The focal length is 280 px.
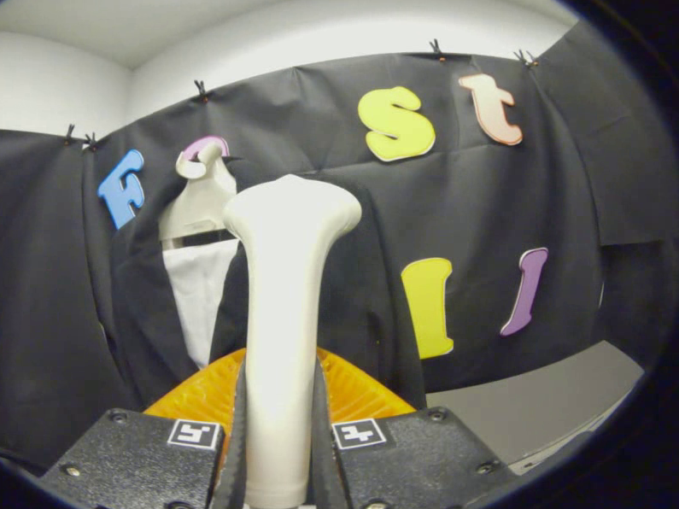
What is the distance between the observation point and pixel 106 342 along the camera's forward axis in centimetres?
66.0

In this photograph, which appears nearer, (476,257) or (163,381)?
(163,381)

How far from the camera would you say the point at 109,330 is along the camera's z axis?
0.670m

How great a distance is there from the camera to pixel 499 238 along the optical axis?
638 mm

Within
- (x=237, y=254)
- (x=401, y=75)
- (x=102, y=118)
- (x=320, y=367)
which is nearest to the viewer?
(x=320, y=367)

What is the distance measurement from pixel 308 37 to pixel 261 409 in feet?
3.986

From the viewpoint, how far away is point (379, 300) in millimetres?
285

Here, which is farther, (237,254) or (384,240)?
(384,240)

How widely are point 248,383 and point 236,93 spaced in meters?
0.906

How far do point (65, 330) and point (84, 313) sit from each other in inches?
4.54

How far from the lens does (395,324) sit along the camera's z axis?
0.278m

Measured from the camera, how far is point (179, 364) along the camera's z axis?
25.6 centimetres

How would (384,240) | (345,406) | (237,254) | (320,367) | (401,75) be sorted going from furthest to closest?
(401,75)
(384,240)
(237,254)
(320,367)
(345,406)

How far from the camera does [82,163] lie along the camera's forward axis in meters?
0.657

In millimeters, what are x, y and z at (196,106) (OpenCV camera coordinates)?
(-458, -579, 704)

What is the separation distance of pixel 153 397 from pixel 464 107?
1004 mm

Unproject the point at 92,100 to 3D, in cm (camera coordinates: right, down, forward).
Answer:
(-114.6, -87.2, 69.3)

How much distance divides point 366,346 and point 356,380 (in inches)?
6.90

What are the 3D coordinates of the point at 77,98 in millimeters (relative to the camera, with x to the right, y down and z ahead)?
(-1170, -848, 598)

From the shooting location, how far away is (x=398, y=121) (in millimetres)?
638

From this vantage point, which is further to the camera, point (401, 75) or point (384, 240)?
point (401, 75)

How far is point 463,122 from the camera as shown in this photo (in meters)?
0.614

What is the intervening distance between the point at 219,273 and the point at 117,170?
863 millimetres
